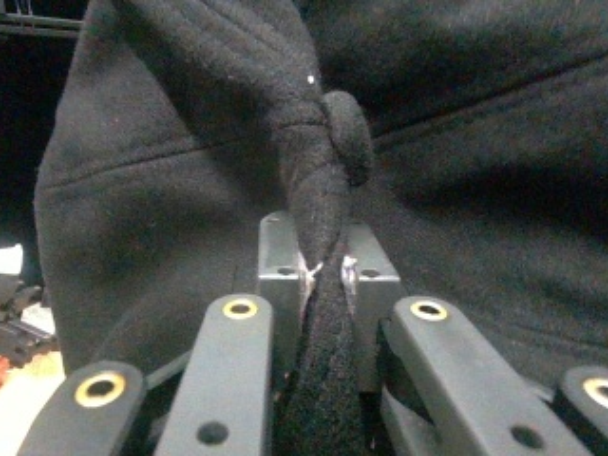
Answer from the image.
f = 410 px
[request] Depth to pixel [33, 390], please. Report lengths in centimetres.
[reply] 42.9 centimetres
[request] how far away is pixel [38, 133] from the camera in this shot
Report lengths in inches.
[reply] 38.9 inches
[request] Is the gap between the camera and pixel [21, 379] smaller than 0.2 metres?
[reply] No
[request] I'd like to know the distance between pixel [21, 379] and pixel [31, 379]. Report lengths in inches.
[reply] 0.4 inches
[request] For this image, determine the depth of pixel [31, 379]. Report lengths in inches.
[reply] 17.4 inches
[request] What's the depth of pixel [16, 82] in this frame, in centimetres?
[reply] 92.0 centimetres
